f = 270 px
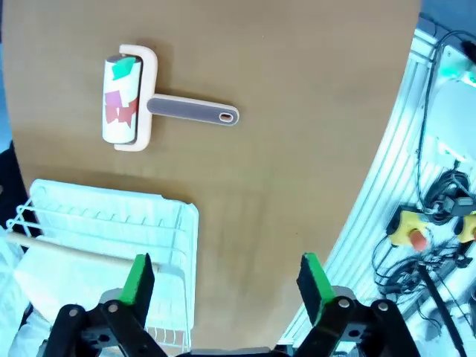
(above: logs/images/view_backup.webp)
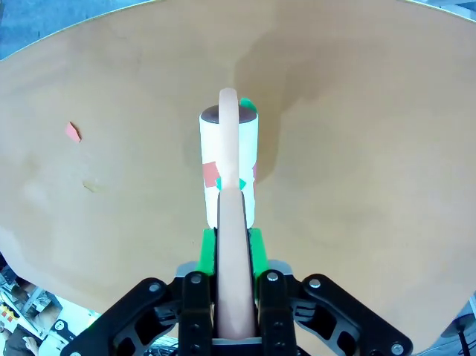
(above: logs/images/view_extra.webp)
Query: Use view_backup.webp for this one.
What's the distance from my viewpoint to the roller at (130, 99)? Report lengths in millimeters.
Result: 291
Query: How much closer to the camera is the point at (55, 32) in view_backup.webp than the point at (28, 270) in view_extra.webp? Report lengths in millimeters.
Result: 302
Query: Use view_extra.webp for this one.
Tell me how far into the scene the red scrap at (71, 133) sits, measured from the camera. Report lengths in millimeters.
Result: 316
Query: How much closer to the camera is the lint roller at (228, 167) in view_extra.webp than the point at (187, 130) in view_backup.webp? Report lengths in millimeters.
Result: 198
